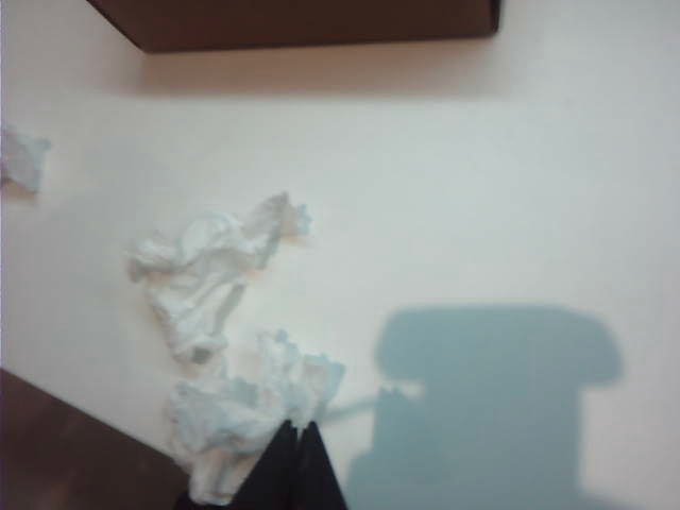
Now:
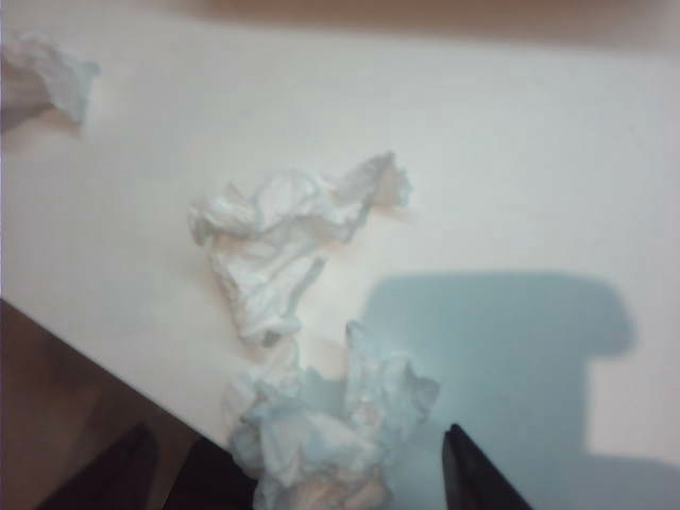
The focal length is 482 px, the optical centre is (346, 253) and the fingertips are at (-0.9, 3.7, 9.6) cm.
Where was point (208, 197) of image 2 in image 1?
[137, 240]
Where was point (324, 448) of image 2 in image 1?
[226, 423]
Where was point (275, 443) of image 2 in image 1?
[189, 424]
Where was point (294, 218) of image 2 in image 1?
[211, 251]
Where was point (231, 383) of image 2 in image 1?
[169, 396]
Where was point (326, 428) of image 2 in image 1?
[231, 410]
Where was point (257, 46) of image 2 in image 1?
[180, 115]
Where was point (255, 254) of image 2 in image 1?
[181, 285]
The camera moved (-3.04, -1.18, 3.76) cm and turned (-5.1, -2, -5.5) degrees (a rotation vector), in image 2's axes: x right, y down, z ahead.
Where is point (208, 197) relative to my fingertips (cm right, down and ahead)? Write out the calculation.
Same point in image 1: (137, 240)
Lens distortion: small
Without the rotation = (137, 240) rotated by (5.1, 2, 5.5) degrees = (159, 178)
Disparity in x = 159 − 208 = -49 px
Pixels from centre = 159 − 346 = -187 px
Depth = (focal length × move right − pixels from centre × move ahead) ÷ disparity = (482 × (-3.04) − (-187) × 3.76) ÷ (-49) = (-1465.28 − (-703.12)) ÷ (-49) = -762.16 ÷ (-49) = 15.6 cm
Right of the camera = (x − centre x) × depth ÷ focal length = (208 − 346) × 15.6 ÷ 482 = -4.5 cm
Down from the camera = (y − centre y) × depth ÷ focal length = (197 − 253) × 15.6 ÷ 482 = -1.8 cm
Offset = (right, down, depth) − fingertips = (-4.5, -1.8, 15.6) − (-0.9, 3.7, 9.6) = (-3.6, -5.5, 6.0) cm
Would closing now pinch that exact spot? no
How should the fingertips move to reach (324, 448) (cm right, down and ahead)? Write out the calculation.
Same point in image 1: (226, 423)
Lens distortion: small
Without the rotation = (226, 423) rotated by (5.1, 2, 5.5) degrees = (233, 364)
Disparity in x = 233 − 324 = -91 px
Pixels from centre = 233 − 346 = -113 px
Depth = (focal length × move right − pixels from centre × move ahead) ÷ disparity = (482 × (-3.04) − (-113) × 3.76) ÷ (-91) = (-1465.28 − (-424.88)) ÷ (-91) = -1040.4 ÷ (-91) = 11.4 cm
Right of the camera = (x − centre x) × depth ÷ focal length = (324 − 346) × 11.4 ÷ 482 = -0.5 cm
Down from the camera = (y − centre y) × depth ÷ focal length = (448 − 253) × 11.4 ÷ 482 = 4.6 cm
Offset = (right, down, depth) − fingertips = (-0.5, 4.6, 11.4) − (-0.9, 3.7, 9.6) = (0.4, 0.9, 1.8) cm
Would closing now pinch that exact spot? maybe
